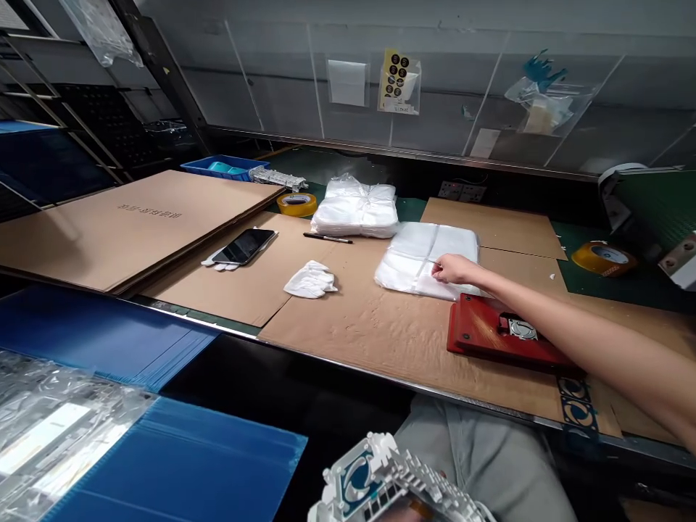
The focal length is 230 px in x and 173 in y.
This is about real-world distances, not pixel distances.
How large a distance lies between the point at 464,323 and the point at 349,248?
0.34 m

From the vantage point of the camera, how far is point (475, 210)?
2.336 ft

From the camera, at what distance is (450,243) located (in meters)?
0.57

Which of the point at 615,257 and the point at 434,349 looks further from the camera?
the point at 615,257

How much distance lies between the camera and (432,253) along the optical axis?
0.54 metres

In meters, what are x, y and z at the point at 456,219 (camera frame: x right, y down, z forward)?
(0.332, -0.170, 0.670)

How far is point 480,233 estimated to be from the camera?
61.6 cm

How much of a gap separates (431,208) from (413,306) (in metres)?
0.46

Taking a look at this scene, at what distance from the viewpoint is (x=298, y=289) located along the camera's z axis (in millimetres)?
476

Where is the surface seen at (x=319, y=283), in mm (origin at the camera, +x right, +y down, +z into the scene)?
(-54, 58, 478)

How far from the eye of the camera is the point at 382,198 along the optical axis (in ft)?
2.26

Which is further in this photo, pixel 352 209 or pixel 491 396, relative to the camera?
pixel 352 209

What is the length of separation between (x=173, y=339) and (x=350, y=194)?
59.0 centimetres

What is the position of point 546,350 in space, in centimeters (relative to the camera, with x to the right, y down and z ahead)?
(28.9, 17.6, 30.2)

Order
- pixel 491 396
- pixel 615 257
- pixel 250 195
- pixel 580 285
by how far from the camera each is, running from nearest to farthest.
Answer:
pixel 491 396 < pixel 580 285 < pixel 615 257 < pixel 250 195

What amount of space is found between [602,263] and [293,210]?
2.719 ft

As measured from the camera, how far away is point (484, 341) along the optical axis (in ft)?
1.04

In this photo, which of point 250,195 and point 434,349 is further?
point 250,195

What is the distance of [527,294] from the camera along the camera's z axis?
27.1 centimetres

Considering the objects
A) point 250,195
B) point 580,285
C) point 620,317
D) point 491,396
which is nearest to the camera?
point 491,396

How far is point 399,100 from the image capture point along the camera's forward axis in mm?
554

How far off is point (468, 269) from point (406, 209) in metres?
0.45

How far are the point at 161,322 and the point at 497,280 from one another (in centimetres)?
61.0
